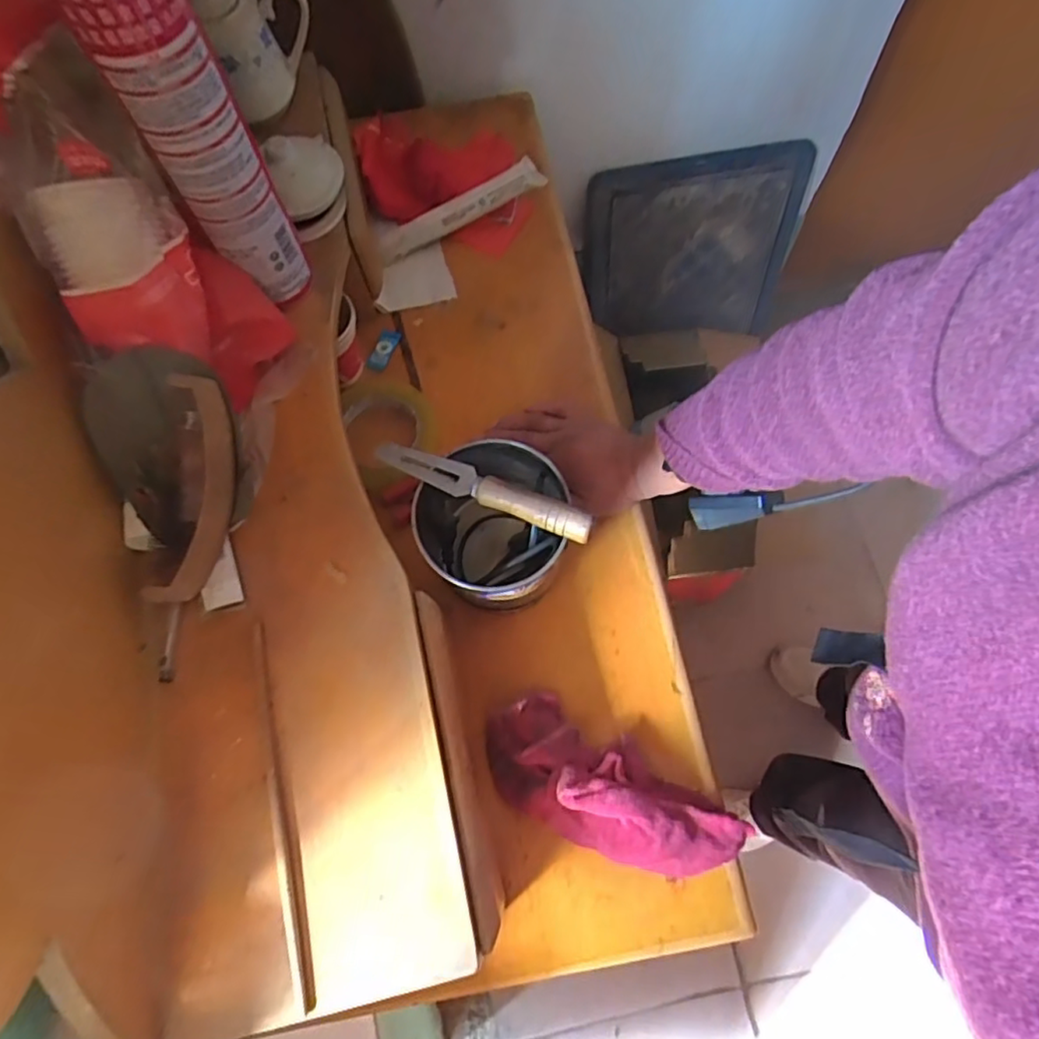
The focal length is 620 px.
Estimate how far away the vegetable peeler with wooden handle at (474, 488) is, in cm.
43.3
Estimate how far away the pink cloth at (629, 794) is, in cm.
47.8
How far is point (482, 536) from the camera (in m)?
0.446
